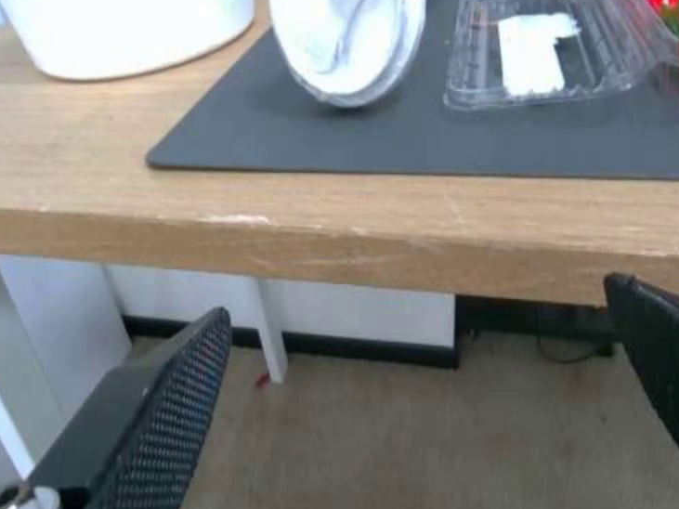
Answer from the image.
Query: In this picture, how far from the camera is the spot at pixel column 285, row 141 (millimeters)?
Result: Somewhere near 251 millimeters.
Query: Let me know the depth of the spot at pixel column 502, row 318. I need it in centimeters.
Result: Close to 118.6 centimeters.
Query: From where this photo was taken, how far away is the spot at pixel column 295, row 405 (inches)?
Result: The spot at pixel column 295, row 405 sits about 43.5 inches away.
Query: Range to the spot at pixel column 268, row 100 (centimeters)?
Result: About 29.5 centimeters from the camera.
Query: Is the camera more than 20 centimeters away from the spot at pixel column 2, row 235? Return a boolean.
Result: True
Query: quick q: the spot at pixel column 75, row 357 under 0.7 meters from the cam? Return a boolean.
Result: False
